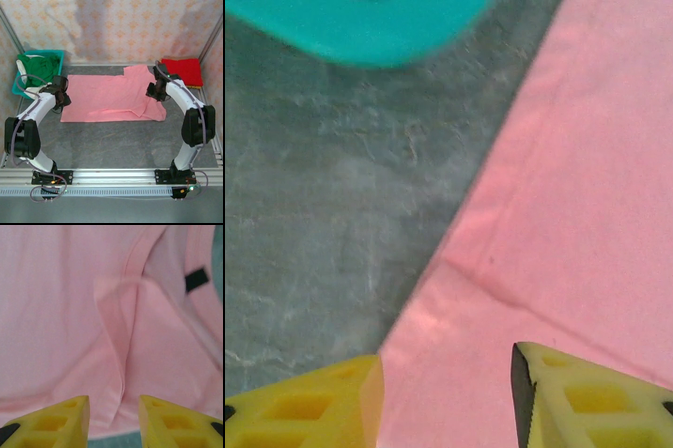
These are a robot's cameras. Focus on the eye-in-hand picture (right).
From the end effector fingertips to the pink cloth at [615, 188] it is 14 cm.
